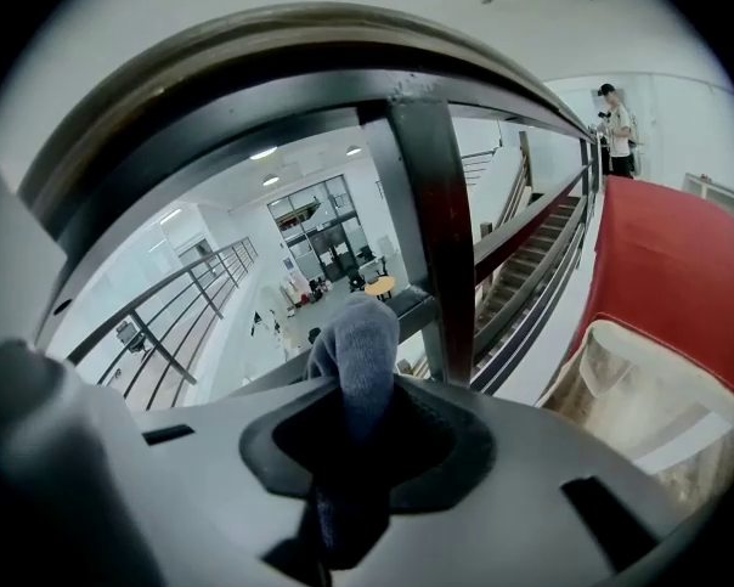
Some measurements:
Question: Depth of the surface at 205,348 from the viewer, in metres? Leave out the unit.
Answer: 1.784

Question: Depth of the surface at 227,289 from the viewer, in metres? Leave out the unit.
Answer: 3.218

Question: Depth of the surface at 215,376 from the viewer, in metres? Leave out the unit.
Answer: 1.339

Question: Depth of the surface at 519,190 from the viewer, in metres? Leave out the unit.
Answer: 2.571

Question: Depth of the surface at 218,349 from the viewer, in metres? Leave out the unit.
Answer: 1.699

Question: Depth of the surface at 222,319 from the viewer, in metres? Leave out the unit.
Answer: 2.395

